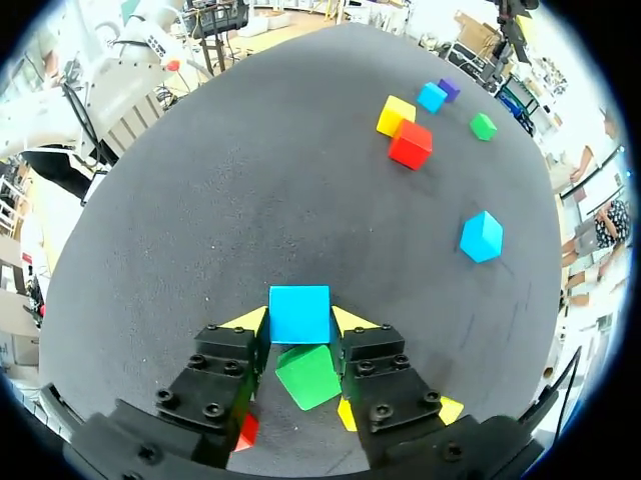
**Does the held blue cube located at (298, 315) have a width smaller than 1.2 cm?
(A) No
(B) Yes**
A

**Work out the camera-relative left/right, up/down and forward/back move that takes the green cube located at (308, 376) to the spot where the held blue cube located at (298, 315) is.
(A) left: 0.5 cm / down: 3.0 cm / forward: 1.0 cm
(B) left: 0.5 cm / up: 3.0 cm / forward: 1.0 cm**
B

